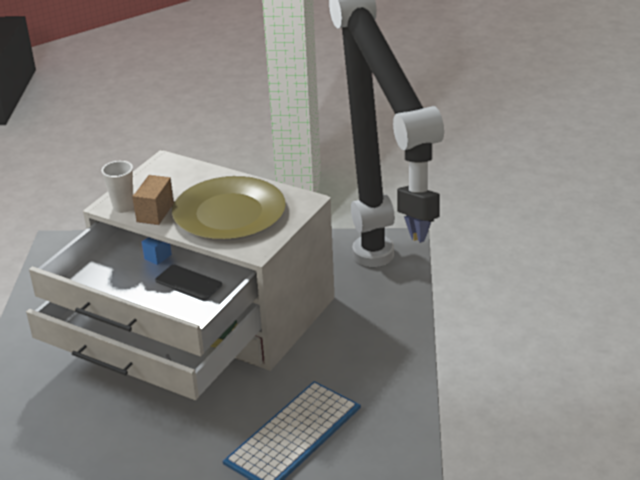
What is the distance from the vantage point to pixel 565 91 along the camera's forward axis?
5.344 meters

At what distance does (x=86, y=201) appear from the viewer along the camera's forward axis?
473.1cm

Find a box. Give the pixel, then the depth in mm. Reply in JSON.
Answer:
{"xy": [153, 199], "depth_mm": 2523}

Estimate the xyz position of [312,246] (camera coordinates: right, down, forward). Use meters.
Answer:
(-0.017, 0.015, 2.611)

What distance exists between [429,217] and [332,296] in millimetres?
393

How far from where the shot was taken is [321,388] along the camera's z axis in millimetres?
2508

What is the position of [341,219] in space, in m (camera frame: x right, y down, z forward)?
(0.086, -0.082, 4.548)

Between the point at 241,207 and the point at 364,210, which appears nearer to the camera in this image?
the point at 241,207

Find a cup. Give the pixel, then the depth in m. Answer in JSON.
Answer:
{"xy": [119, 185], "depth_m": 2.559}

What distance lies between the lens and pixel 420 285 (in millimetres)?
2823

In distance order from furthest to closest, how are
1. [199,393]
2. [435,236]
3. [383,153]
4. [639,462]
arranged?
[383,153], [435,236], [639,462], [199,393]

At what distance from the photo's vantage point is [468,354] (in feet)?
12.648

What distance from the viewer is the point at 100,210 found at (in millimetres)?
2622

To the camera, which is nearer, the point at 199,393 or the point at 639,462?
the point at 199,393

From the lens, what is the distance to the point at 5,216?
15.296 feet

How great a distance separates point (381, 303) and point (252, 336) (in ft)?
1.305

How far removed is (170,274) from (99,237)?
22.3 centimetres

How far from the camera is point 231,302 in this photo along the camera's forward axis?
2.389 m

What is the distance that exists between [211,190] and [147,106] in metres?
2.836
